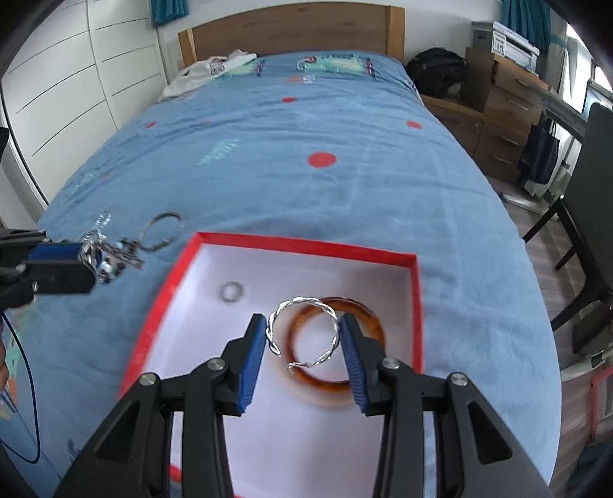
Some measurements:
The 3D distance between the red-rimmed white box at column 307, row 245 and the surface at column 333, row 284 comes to 42 millimetres.
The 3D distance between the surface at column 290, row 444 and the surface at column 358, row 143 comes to 435 millimetres.
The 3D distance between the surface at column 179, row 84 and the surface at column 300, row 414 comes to 1603 millimetres.
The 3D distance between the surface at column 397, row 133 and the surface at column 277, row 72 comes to 877 millimetres.
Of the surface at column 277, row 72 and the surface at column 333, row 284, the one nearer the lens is the surface at column 333, row 284.
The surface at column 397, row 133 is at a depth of 415 millimetres.
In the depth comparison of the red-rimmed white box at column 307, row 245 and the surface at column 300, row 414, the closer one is the surface at column 300, row 414.
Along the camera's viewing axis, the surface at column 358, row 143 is 379 millimetres out.
